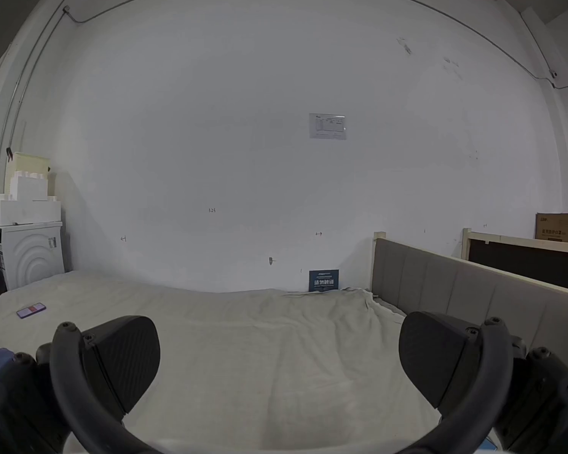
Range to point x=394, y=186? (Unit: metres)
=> 1.238 m
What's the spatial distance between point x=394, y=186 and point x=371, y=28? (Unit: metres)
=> 1.321 m
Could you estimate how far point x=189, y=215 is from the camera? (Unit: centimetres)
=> 119.2 cm
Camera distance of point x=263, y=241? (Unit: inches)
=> 48.3 in
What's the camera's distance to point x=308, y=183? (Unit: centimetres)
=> 121.2 cm
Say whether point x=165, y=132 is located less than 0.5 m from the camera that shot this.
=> No
